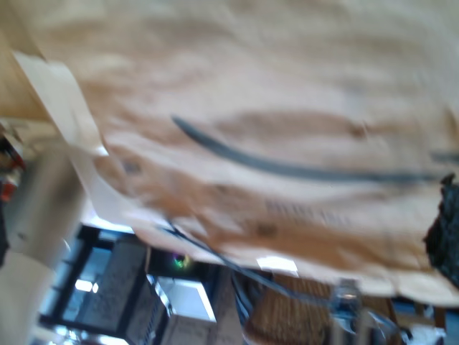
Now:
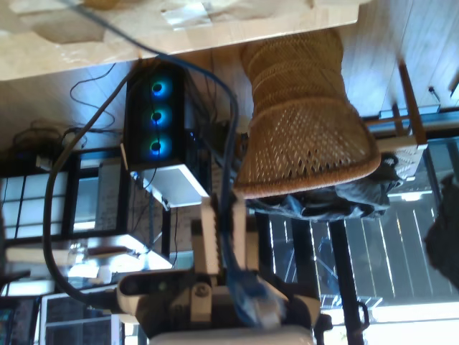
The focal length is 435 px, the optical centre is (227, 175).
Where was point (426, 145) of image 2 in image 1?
[442, 331]
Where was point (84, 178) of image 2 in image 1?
[97, 248]
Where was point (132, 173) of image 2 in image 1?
[148, 276]
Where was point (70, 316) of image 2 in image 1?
out of view
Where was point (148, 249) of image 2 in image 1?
out of view
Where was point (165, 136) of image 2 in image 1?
hidden
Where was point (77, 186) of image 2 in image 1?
[88, 256]
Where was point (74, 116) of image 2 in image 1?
hidden
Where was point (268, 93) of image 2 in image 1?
hidden
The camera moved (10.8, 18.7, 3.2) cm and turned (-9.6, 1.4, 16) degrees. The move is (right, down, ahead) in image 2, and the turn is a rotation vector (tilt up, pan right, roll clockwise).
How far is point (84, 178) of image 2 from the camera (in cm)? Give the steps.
In image 1: (97, 248)
Lens distortion: small
With the camera's turn undone = (97, 248) rotated by (9.6, -1.4, -16) degrees = (103, 209)
Disparity in y = 209 - 178 = 31 px
Pixels from centre = 209 - 175 = 34 px
Depth = (focal length * move down - pixels from centre * move ahead) / disparity = (435 * 18.7 - 34 * 3.2) / 31 = (8134.5 - 108.8) / 31 = 8025.7 / 31 = 258.9 cm
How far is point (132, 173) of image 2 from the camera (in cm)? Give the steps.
In image 1: (148, 276)
Lens distortion: small
With the camera's turn undone = (148, 276) rotated by (9.6, -1.4, -16) degrees = (160, 221)
Disparity in y = 221 - 173 = 48 px
Pixels from centre = 221 - 175 = 46 px
Depth = (focal length * move down - pixels from centre * move ahead) / disparity = (435 * 18.7 - 46 * 3.2) / 48 = (8134.5 - 147.2) / 48 = 7987.3 / 48 = 166.4 cm
